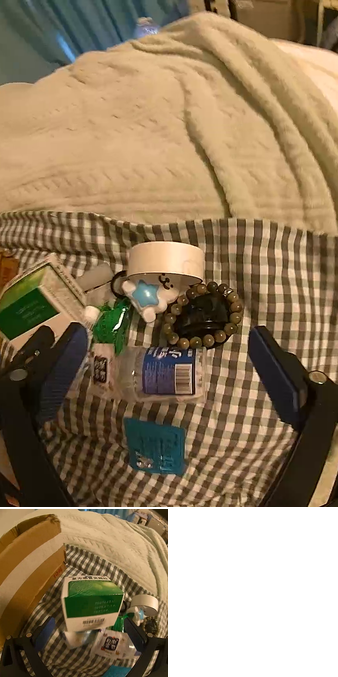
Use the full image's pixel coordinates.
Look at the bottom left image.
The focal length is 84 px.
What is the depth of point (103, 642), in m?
0.152
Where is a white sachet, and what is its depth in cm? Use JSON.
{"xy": [109, 643], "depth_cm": 14.8}
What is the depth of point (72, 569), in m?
0.234
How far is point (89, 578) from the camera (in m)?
0.136
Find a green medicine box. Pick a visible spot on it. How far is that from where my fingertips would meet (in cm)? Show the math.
Where the fingertips would meet: at (89, 614), depth ≈ 13.1 cm
Green medicine box: at (92, 601), depth ≈ 10.6 cm
Forward = object depth - fingertip depth = 10.6 - 13.1 = -2.5 cm
Right of the fingertips ≈ 0.4 cm
Down from the fingertips ≈ -2.4 cm
Straight-line distance = sqrt(forward^2 + right^2 + down^2) = sqrt((-2.5)^2 + 0.4^2 + (-2.4)^2) = 3.5 cm
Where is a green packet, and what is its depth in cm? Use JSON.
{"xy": [117, 622], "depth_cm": 17.1}
